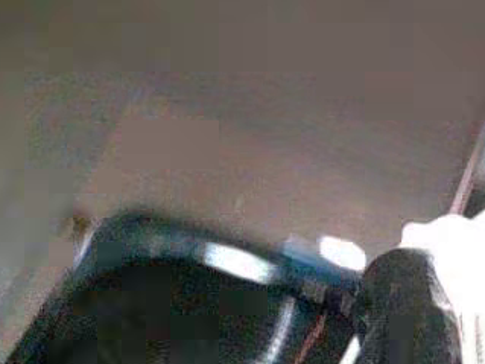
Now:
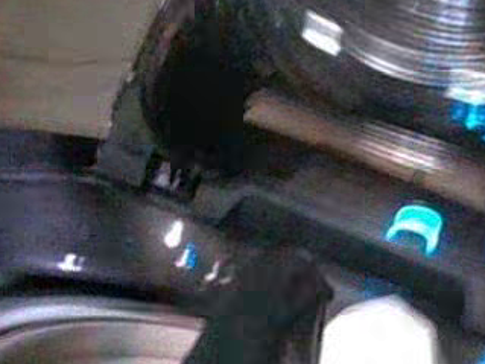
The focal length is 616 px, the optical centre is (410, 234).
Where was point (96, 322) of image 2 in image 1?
out of view
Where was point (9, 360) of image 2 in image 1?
out of view
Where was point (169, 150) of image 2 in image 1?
out of view
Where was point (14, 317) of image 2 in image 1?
out of view
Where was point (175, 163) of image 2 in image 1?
out of view
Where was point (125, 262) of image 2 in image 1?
out of view
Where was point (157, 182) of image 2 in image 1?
out of view
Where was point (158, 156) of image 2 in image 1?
out of view
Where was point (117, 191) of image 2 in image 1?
out of view
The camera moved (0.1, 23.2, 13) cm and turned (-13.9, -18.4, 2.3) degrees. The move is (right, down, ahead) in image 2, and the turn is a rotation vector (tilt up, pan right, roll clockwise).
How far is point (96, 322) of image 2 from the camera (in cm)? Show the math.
Match in image 1: out of view, so can't triangulate
Estimated depth ≈ 53.3 cm
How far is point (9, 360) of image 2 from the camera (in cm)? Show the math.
Match in image 1: out of view, so can't triangulate
Estimated depth ≈ 46.8 cm
